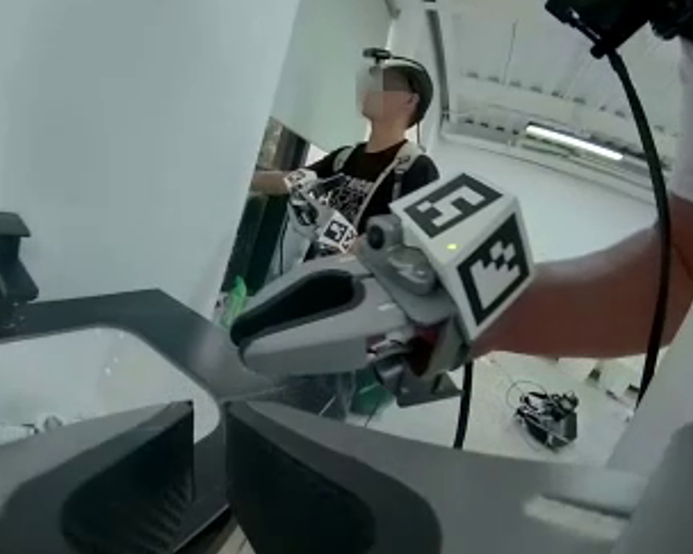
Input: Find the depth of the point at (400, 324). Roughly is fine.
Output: Approx. 9 inches
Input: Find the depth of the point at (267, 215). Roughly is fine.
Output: Approx. 66 inches
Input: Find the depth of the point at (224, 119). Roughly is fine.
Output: Approx. 28 inches
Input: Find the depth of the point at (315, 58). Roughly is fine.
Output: Approx. 52 inches
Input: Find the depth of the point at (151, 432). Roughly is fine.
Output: Approx. 3 inches
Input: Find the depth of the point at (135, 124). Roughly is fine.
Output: Approx. 19 inches
